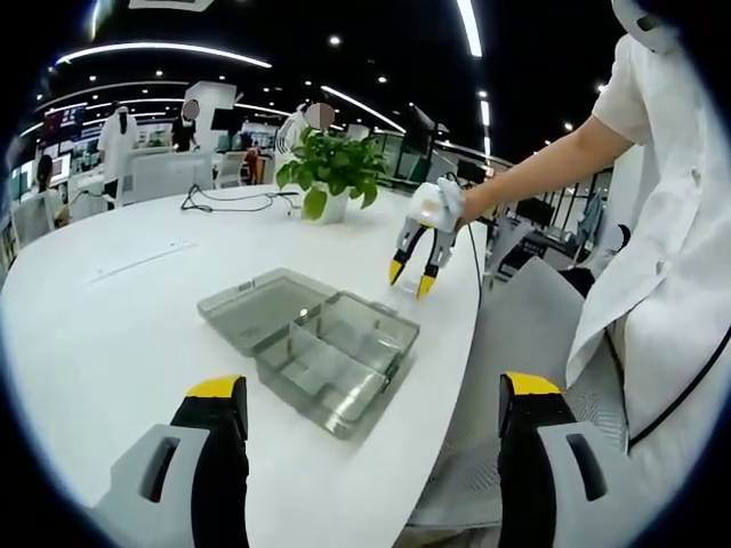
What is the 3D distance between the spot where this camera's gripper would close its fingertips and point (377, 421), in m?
0.123

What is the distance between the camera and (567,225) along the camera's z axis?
364.7 centimetres

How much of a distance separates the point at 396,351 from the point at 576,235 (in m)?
3.197

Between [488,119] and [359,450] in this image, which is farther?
[488,119]

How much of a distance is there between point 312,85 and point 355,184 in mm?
5049

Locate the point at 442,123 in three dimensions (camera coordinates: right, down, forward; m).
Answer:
(1.632, -3.376, 4.538)

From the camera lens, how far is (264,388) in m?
0.205

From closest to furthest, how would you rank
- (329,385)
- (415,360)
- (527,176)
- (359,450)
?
(359,450) < (329,385) < (415,360) < (527,176)

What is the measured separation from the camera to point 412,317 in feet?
1.248

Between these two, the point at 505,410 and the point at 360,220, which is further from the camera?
the point at 360,220

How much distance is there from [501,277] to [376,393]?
2935mm

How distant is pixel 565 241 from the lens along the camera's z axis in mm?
2218

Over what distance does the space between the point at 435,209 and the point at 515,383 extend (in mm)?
269

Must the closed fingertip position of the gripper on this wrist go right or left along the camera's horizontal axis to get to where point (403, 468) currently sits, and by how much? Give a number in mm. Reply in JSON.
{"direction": "right", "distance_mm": 26}

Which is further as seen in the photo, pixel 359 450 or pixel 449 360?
pixel 449 360

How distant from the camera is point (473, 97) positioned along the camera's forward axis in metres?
3.271

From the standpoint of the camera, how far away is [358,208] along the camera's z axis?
1.054 m

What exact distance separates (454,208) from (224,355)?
0.341 meters

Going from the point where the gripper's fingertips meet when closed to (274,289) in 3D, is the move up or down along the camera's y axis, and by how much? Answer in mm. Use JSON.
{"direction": "up", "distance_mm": 34}

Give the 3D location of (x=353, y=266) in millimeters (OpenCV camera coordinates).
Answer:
(-36, -12, 502)

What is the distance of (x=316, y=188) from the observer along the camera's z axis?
66.1 centimetres

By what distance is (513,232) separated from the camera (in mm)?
1333

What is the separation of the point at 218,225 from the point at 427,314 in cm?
56.9

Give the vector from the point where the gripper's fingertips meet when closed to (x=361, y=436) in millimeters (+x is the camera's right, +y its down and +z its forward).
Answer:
(-12, 93, 69)

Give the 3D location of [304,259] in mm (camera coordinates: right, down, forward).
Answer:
(-136, -26, 480)

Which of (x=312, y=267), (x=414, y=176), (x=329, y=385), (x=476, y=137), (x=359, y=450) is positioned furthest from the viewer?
(x=476, y=137)

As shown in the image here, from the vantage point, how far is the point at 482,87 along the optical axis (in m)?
2.847
